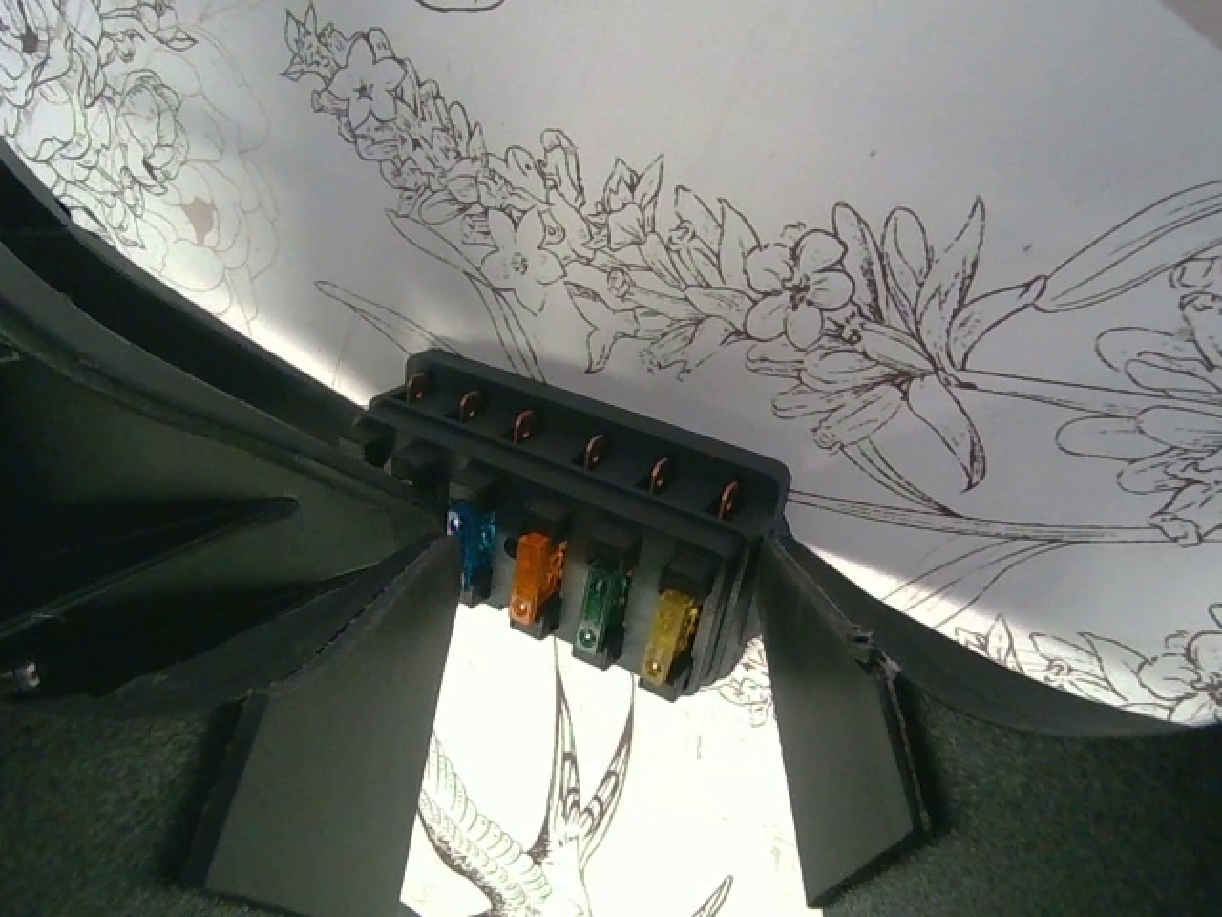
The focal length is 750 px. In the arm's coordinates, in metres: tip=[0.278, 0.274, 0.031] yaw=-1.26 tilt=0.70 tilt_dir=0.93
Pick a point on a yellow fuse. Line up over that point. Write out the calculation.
Yellow fuse: at (673, 631)
Where the gripper would land: (588, 553)
Offset right in the picture: about 0.018 m
Offset up in the picture: about -0.012 m
Picture right, in the arm's axes = (cos(yaw), sin(yaw)) = (cos(-1.26), sin(-1.26)) = (0.306, -0.952)
Picture up, in the arm's axes = (-sin(yaw), cos(yaw)) = (0.952, 0.306)
Move = offset right * picture right + offset up * picture up = 0.018 * (0.306, -0.952) + (-0.012) * (0.952, 0.306) = (-0.006, -0.021) m
New position = tip + move = (0.278, 0.274) + (-0.006, -0.021) = (0.272, 0.253) m
Length of the move = sqrt((-0.006)^2 + (-0.021)^2) = 0.022 m
Already lined up (within 0.02 m)? 0.022 >= 0.02, so no
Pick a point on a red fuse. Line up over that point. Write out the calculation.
Red fuse: at (541, 558)
Where the gripper would land: (588, 553)
Offset right in the picture: about -0.010 m
Offset up in the picture: about -0.001 m
Picture right, in the arm's axes = (cos(yaw), sin(yaw)) = (cos(-1.26), sin(-1.26)) = (0.306, -0.952)
Picture up, in the arm's axes = (-sin(yaw), cos(yaw)) = (0.952, 0.306)
Move = offset right * picture right + offset up * picture up = -0.010 * (0.306, -0.952) + (-0.001) * (0.952, 0.306) = (-0.004, 0.009) m
New position = tip + move = (0.278, 0.274) + (-0.004, 0.009) = (0.274, 0.283) m
Length of the move = sqrt((-0.004)^2 + 0.009^2) = 0.010 m
Already lined up (within 0.02 m)? 0.010 < 0.02, so yes
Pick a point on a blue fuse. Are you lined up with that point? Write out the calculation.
Blue fuse: at (472, 488)
Where the gripper would land: (588, 553)
Offset right in the picture: about -0.026 m
Offset up in the picture: about 0.011 m
Picture right, in the arm's axes = (cos(yaw), sin(yaw)) = (cos(-1.26), sin(-1.26)) = (0.306, -0.952)
Picture up, in the arm's axes = (-sin(yaw), cos(yaw)) = (0.952, 0.306)
Move = offset right * picture right + offset up * picture up = -0.026 * (0.306, -0.952) + 0.011 * (0.952, 0.306) = (0.003, 0.028) m
New position = tip + move = (0.278, 0.274) + (0.003, 0.028) = (0.281, 0.302) m
Length of the move = sqrt(0.003^2 + 0.028^2) = 0.028 m
Lined up (within 0.02 m)? 0.028 >= 0.02, so no
